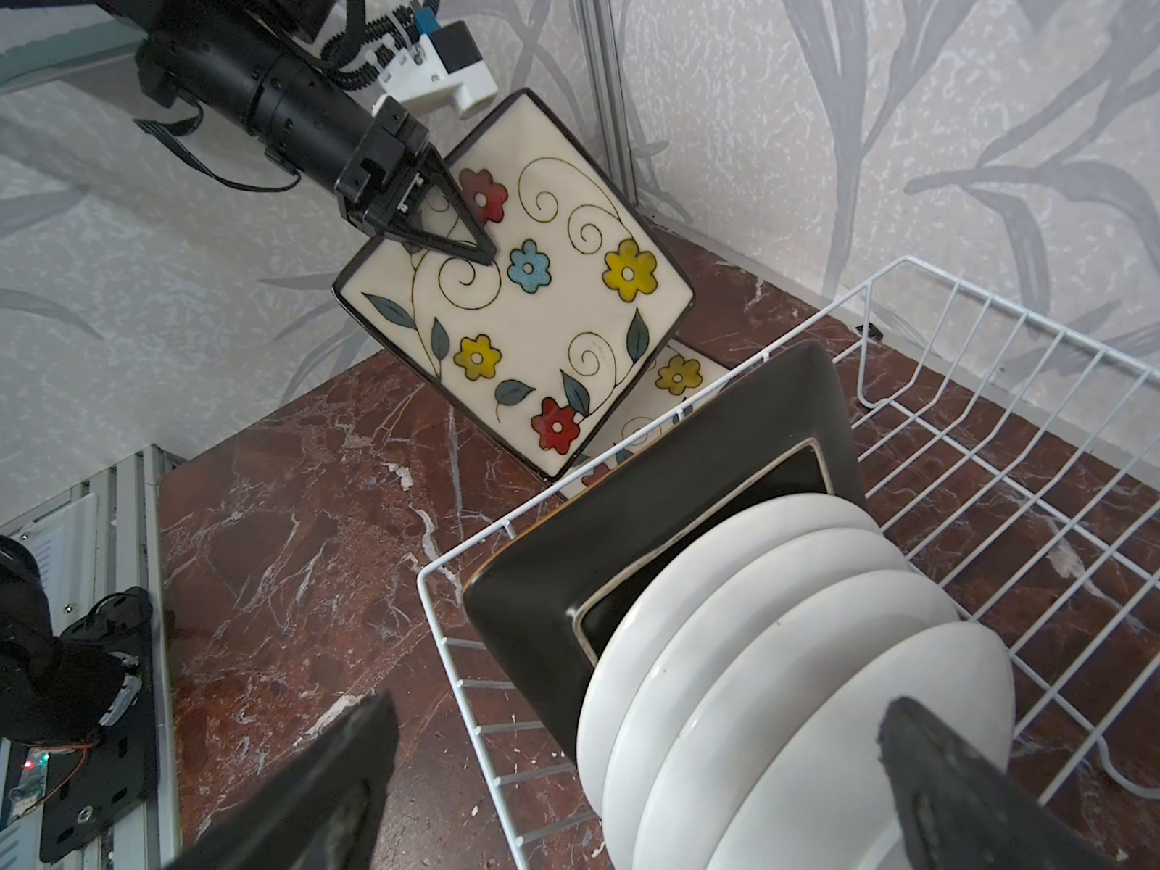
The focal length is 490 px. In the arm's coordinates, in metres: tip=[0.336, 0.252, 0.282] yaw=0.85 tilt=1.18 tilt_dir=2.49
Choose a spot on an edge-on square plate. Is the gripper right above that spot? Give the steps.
Edge-on square plate: pixel (763, 445)
Going straight down, the gripper lands at: (673, 798)
Gap right in the image ≈ 0.051 m
Gap up in the image ≈ 0.119 m
Image right, in the arm's axes = (cos(yaw), sin(yaw)) = (cos(0.85), sin(0.85)) = (0.660, 0.751)
Image up, in the arm's axes = (-sin(yaw), cos(yaw)) = (-0.751, 0.660)
Move = gap right × image right + gap up × image up = 0.051 × (0.660, 0.751) + 0.119 × (-0.751, 0.660) = (-0.056, 0.117) m
Goal = tip + move = (0.336, 0.252) + (-0.056, 0.117) = (0.280, 0.369) m
Length of the move = √((-0.056)² + 0.117²) = 0.130 m
Lined up (within 0.02 m)? 0.130 ≥ 0.02, so no
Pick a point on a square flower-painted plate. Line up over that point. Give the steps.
Square flower-painted plate: pixel (536, 336)
Going straight down, the gripper lands at: (673, 798)
Gap right in the image ≈ -0.097 m
Gap up in the image ≈ 0.300 m
Image right, in the arm's axes = (cos(yaw), sin(yaw)) = (cos(0.85), sin(0.85)) = (0.660, 0.751)
Image up, in the arm's axes = (-sin(yaw), cos(yaw)) = (-0.751, 0.660)
Move = gap right × image right + gap up × image up = -0.097 × (0.660, 0.751) + 0.300 × (-0.751, 0.660) = (-0.289, 0.125) m
Goal = tip + move = (0.336, 0.252) + (-0.289, 0.125) = (0.047, 0.377) m
Length of the move = √((-0.289)² + 0.125²) = 0.315 m
Lined up before the move (within 0.02 m)? 0.315 ≥ 0.02, so no
